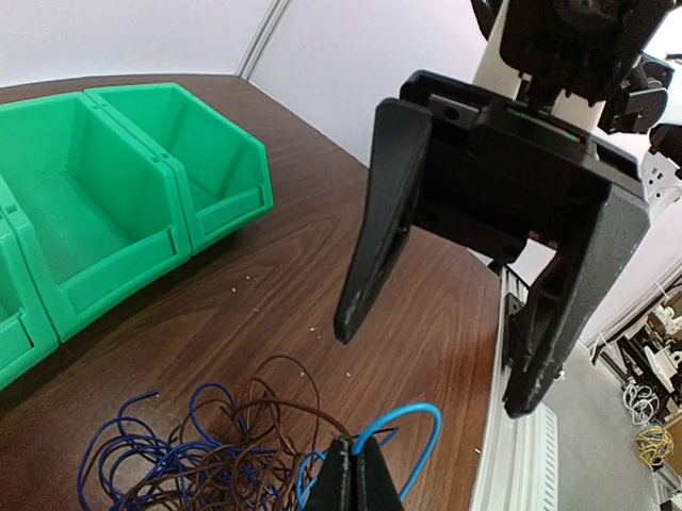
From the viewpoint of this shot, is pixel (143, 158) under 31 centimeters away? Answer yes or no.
yes
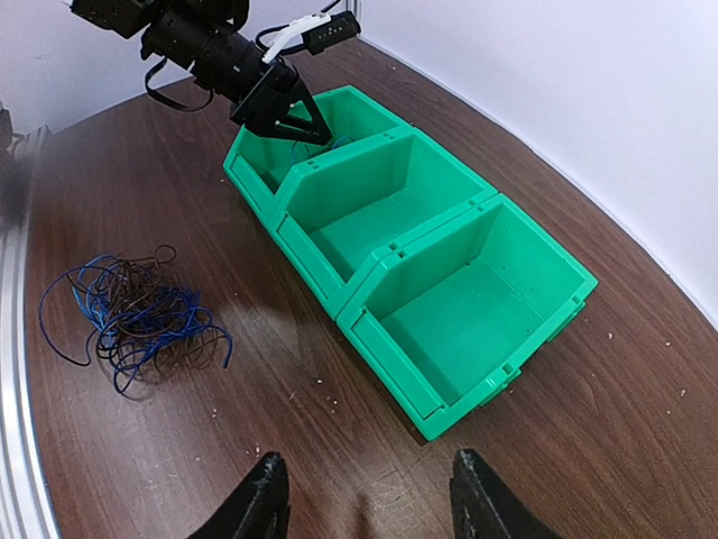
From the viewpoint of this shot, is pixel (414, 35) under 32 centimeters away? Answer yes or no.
no
